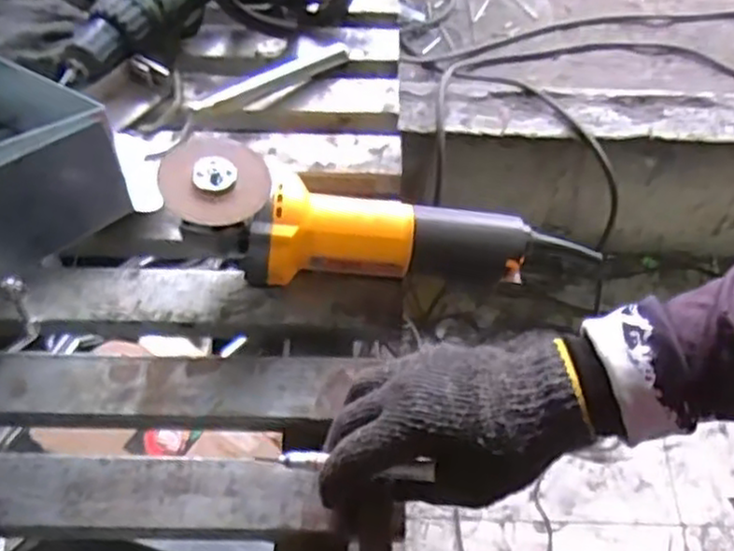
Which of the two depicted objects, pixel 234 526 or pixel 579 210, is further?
pixel 579 210

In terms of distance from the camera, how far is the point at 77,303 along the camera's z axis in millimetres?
554

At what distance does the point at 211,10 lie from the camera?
2.375ft

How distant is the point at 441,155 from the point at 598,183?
0.314 m

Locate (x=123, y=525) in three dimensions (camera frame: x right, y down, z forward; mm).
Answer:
(-155, 159, 465)

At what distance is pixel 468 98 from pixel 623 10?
631 millimetres

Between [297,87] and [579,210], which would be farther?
[579,210]

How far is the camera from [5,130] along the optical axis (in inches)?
21.38

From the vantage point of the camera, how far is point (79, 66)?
2.112 ft

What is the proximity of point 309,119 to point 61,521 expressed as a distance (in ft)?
1.302

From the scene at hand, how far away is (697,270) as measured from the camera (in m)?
1.604

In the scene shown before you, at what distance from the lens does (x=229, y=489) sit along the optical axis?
481mm

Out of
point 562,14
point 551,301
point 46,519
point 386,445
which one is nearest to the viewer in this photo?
point 386,445

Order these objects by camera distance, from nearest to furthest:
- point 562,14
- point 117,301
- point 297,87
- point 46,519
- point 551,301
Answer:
point 46,519, point 117,301, point 297,87, point 551,301, point 562,14

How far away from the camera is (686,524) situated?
131.3 centimetres

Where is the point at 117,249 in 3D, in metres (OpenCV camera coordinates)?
(-0.202, -0.021, 0.590)

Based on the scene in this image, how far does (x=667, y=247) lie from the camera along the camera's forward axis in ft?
5.192

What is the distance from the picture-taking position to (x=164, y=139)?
0.649m

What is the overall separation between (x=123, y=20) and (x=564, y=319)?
1.115 metres

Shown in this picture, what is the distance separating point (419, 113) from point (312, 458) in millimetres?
1000

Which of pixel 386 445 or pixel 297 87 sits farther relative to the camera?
pixel 297 87

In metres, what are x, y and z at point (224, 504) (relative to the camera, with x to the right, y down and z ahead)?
(-0.093, 0.150, 0.476)

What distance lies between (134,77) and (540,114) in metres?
0.900
